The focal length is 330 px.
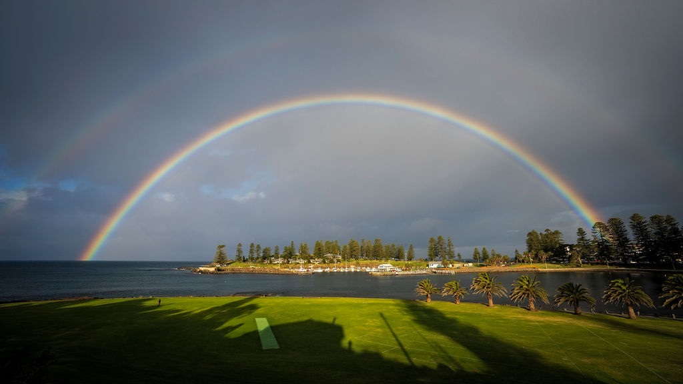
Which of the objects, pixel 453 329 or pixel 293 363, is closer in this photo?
pixel 293 363

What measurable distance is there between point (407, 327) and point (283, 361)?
17816mm

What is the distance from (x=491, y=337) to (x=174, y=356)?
30.7 metres

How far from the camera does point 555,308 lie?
69.4 m

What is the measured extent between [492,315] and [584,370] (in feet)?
75.4

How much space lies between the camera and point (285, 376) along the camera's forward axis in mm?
22906

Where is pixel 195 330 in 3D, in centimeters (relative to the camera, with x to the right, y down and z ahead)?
(-1654, 1564, 3712)

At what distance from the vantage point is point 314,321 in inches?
1671

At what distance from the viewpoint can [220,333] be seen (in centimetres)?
3591

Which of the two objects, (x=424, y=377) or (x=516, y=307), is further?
(x=516, y=307)

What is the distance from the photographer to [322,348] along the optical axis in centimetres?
3131

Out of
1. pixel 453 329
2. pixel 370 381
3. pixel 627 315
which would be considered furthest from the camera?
pixel 627 315

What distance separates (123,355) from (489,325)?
126ft

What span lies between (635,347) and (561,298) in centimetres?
2046

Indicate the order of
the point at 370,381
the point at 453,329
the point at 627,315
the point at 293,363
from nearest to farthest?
1. the point at 370,381
2. the point at 293,363
3. the point at 453,329
4. the point at 627,315

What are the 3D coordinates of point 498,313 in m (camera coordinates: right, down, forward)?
(23.08, 17.79, 48.28)

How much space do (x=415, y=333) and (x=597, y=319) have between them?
88.3 ft

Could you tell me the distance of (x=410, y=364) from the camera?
26.1m

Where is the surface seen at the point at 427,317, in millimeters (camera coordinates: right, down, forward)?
(12001, 17376, 45656)

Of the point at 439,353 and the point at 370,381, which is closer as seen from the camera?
the point at 370,381

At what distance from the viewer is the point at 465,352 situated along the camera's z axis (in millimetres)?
29172

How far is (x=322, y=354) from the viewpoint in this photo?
29.3 metres

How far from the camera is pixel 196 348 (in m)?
30.3
